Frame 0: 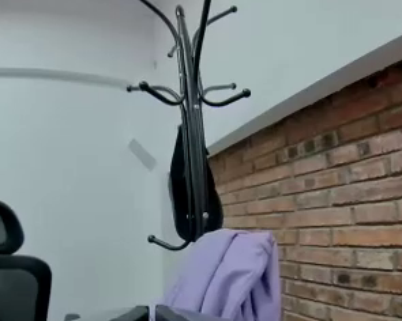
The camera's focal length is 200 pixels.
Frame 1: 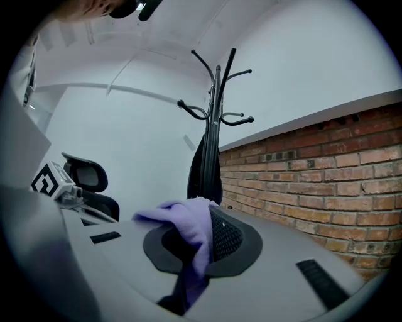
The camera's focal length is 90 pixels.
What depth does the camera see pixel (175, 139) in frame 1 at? Looks like 1155 millimetres.
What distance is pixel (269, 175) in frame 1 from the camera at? Looks like 488 millimetres.
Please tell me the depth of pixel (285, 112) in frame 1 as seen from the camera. 311 millimetres or so.
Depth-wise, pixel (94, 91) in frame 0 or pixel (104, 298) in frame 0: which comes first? Pretty sure it's pixel (104, 298) in frame 0.
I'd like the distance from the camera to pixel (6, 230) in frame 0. The camera is 370 millimetres from pixel (6, 230) in frame 0.
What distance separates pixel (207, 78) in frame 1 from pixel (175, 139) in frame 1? They're about 1387 millimetres apart.
